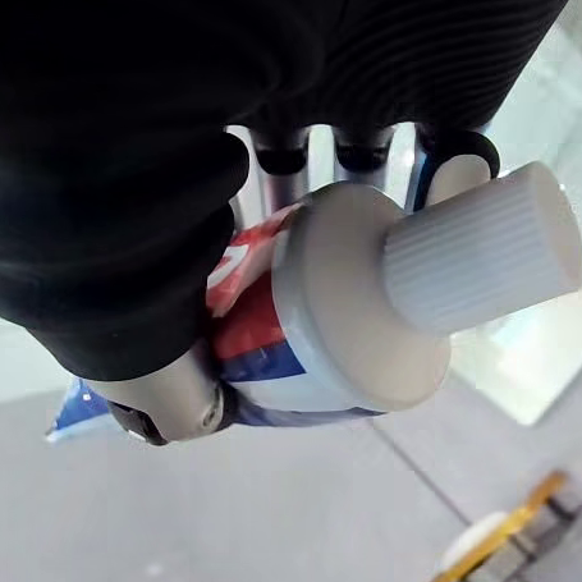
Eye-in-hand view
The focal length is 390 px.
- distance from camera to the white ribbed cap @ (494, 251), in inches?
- Approximately 2.9 inches.
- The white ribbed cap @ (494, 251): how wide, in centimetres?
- 2.7 centimetres or so.
